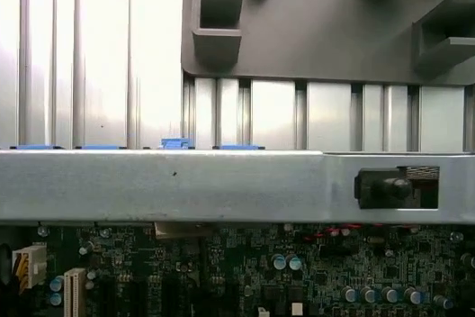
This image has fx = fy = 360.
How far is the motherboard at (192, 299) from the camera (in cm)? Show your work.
Physical span ≈ 28.3 cm
Edge pixels: (28, 299), (458, 300)
Apparent span = √((458 − 28)² + (300 − 299)²) = 430 px
Depth = focal length × physical span / apparent span = 360 × 28.3 / 430 = 23.7 cm
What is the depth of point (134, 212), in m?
0.083
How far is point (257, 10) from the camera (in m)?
0.245
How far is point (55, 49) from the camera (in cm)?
25.0
